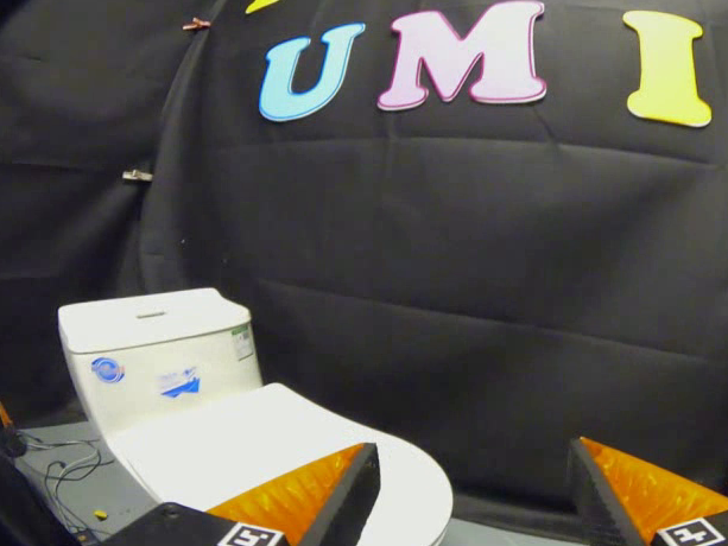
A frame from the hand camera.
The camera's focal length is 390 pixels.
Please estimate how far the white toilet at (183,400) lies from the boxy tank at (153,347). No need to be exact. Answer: about 12 centimeters
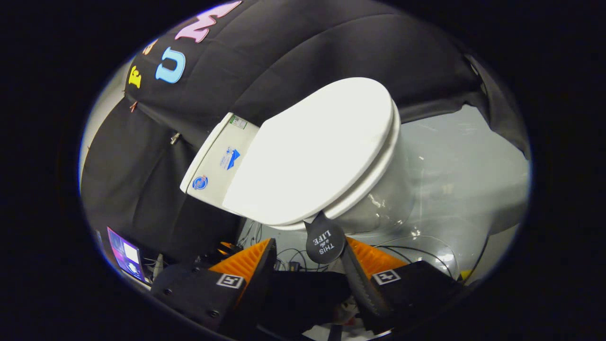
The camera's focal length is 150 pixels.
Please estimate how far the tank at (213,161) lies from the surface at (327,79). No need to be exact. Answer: about 54 centimeters
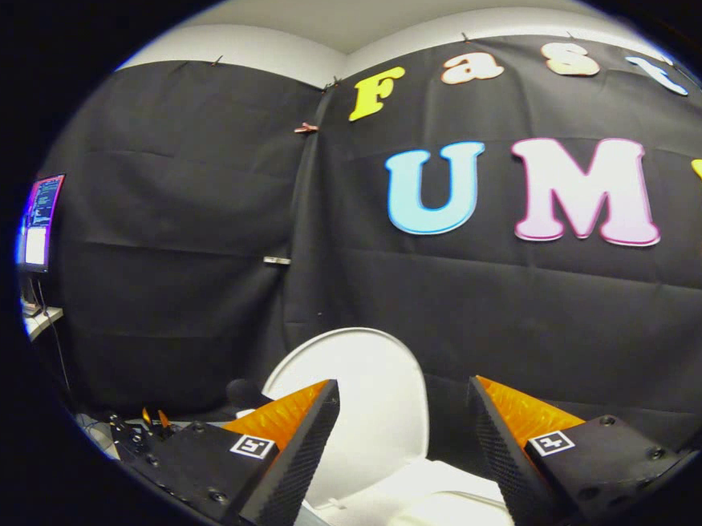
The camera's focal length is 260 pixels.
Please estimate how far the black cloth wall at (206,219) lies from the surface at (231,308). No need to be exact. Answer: about 44 centimeters
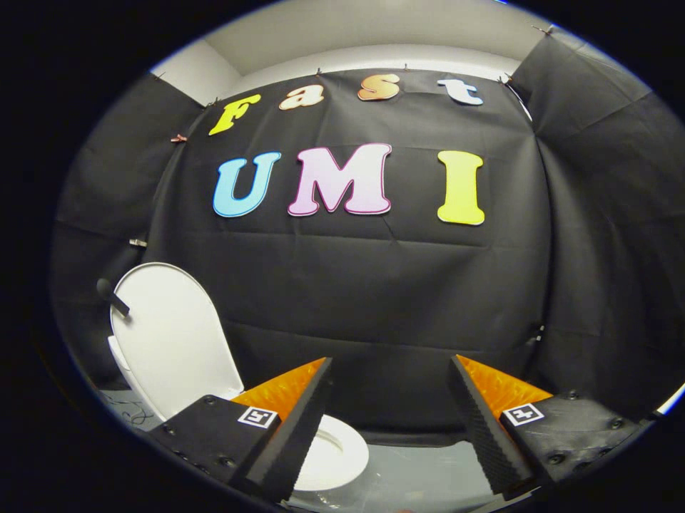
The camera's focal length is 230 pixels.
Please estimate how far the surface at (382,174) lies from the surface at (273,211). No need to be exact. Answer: about 42 centimeters
